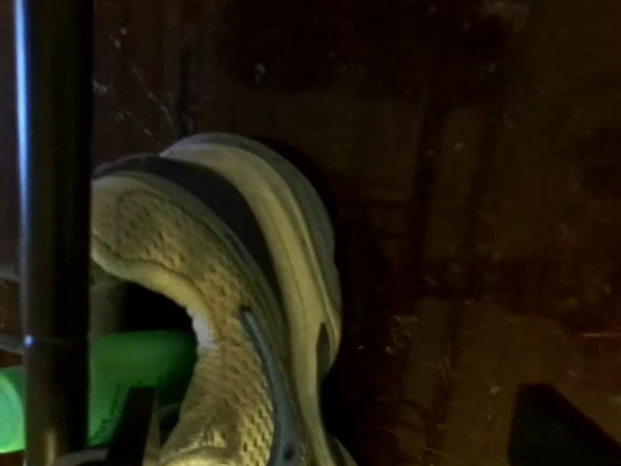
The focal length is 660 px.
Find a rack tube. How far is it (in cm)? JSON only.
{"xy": [55, 222], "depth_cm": 13.5}
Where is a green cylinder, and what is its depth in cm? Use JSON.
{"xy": [137, 368], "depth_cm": 21.4}
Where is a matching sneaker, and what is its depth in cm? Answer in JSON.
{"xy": [256, 358], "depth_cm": 21.5}
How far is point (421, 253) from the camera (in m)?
0.246
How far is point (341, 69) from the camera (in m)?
0.248
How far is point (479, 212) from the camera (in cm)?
23.2
